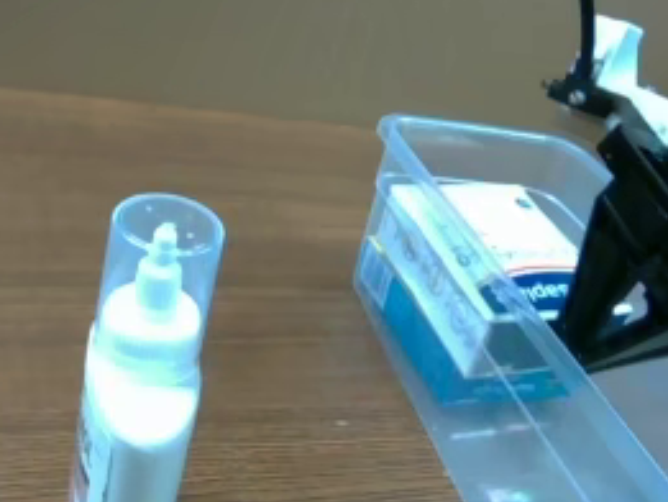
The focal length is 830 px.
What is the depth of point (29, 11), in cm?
56.0
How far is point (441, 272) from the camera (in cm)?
36.7
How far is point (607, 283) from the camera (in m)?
0.327
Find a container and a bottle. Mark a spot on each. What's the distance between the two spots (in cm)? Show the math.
Container: at (589, 467), depth ≈ 27.1 cm
Bottle: at (142, 393), depth ≈ 21.5 cm
Offset in the image plane ≈ 13.9 cm
Depth offset = 27.1 - 21.5 = 5.6 cm
Distance = sqrt(offset in the image plane^2 + depth offset^2) = sqrt(13.9^2 + 5.6^2) = 15.0 cm
